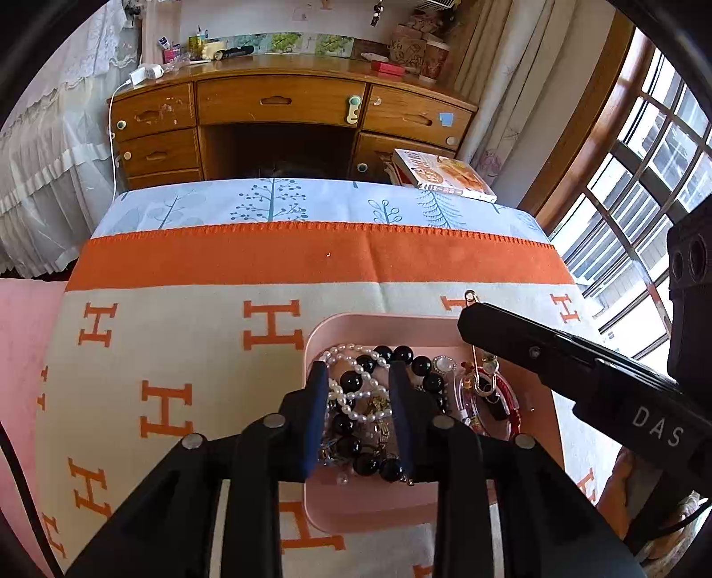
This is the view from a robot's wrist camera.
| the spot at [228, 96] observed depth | 546 mm |
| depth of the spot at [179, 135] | 601 mm |
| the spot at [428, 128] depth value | 695 mm |
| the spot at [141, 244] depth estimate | 218 mm |
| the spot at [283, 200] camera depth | 288 mm |
